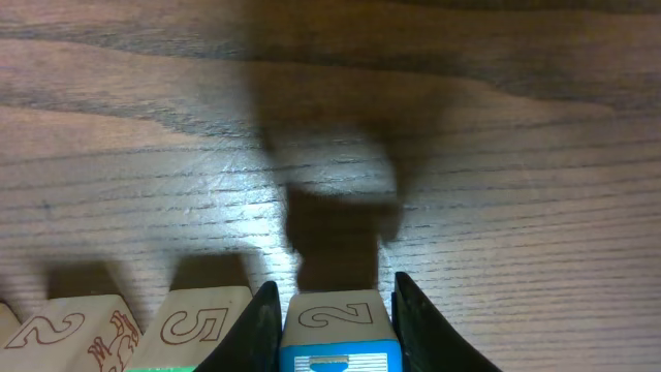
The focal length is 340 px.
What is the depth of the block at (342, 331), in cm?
9.1
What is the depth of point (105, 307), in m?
0.114
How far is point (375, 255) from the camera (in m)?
0.109
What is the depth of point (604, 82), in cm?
8.3
